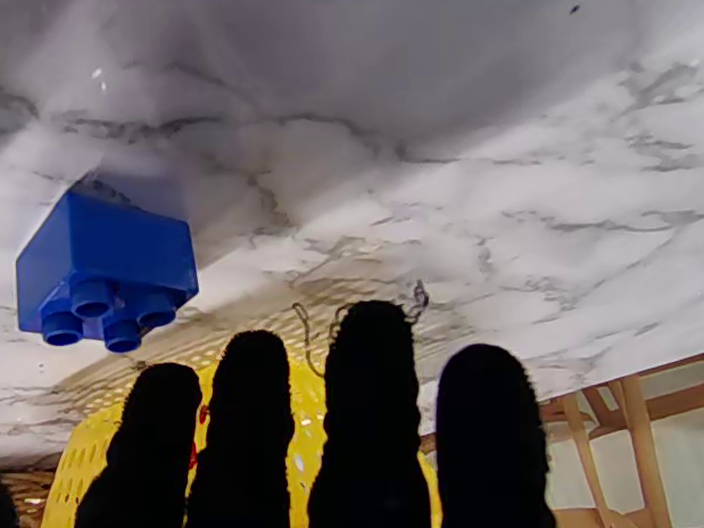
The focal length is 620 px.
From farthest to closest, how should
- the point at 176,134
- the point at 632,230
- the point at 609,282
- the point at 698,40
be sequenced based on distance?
the point at 609,282 > the point at 632,230 > the point at 698,40 > the point at 176,134

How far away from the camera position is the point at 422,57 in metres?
0.123

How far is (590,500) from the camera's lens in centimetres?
68.8

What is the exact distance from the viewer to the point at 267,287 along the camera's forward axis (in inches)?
7.42

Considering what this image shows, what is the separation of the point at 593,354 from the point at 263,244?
23.9 centimetres

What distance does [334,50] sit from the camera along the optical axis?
0.115 m

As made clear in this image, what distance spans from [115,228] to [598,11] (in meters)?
0.099

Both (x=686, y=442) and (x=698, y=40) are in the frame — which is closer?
(x=698, y=40)

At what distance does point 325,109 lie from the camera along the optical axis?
12.7 centimetres

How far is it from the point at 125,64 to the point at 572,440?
2.278ft

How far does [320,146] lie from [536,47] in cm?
4.3

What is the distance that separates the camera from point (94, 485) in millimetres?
115

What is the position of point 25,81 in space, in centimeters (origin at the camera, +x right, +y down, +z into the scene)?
(-5.4, -3.1, 9.8)

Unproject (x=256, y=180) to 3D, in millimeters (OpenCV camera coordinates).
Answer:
(-22, -19, 141)

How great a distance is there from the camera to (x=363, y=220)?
0.169 meters

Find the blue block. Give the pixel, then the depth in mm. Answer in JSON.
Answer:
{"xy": [106, 263], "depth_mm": 121}

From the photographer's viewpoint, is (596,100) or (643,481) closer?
(596,100)

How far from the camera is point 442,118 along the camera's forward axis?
0.140 metres
